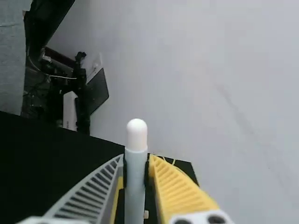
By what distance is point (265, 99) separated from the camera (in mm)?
568

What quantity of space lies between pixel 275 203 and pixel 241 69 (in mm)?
364

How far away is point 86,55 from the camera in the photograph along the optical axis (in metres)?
1.273

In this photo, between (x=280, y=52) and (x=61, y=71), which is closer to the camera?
(x=280, y=52)

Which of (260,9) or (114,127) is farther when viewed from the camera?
(114,127)

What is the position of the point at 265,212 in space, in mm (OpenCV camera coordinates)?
(300, 257, 526)

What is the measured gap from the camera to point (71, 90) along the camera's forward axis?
1118mm

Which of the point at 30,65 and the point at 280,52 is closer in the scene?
the point at 280,52

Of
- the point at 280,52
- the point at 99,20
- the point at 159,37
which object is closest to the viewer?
the point at 280,52

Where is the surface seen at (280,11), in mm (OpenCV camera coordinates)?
(367, -266, 574)

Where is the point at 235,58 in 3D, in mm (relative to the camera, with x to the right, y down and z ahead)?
(277, -153, 645)

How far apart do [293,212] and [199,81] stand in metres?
0.439

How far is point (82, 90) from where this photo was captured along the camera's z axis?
1.134 m

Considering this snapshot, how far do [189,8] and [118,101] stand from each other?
486 millimetres

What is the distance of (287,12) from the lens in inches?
21.96

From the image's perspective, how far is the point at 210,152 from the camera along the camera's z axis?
0.654m

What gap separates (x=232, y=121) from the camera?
62.1 centimetres

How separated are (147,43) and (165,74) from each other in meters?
0.201

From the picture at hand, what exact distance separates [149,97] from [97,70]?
43.3 centimetres

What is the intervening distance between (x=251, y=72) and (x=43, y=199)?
0.590 m

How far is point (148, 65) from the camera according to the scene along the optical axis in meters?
0.910

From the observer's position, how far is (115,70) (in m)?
1.055

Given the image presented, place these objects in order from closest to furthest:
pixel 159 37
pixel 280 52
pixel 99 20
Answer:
pixel 280 52
pixel 159 37
pixel 99 20
